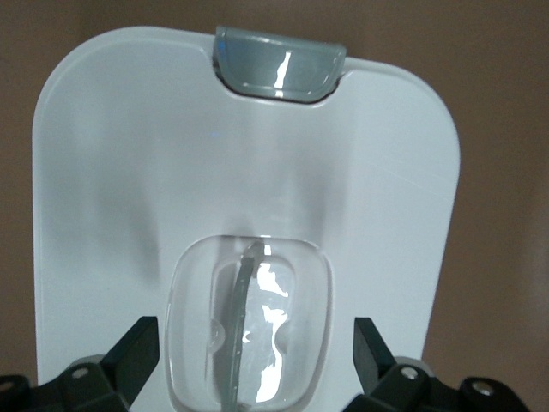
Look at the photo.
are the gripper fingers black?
Yes, both fingers are black.
Say the depth of the point at x=180, y=45. Answer in inches. Leave out the unit.
6.5
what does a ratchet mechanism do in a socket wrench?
lets it turn the fastener one way only
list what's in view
A white lid-like panel with a grey tab and a clear recessed piece, a brown surface, and two black gripper fingers.
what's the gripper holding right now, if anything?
nothing that I can see
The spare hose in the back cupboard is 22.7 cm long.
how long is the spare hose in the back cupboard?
The spare hose is 22.7 cm long.
